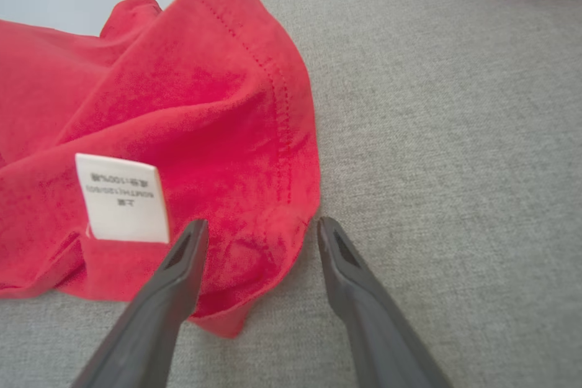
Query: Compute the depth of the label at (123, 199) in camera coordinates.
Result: Around 10.1 centimeters
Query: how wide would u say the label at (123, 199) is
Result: Around 2.7 centimeters
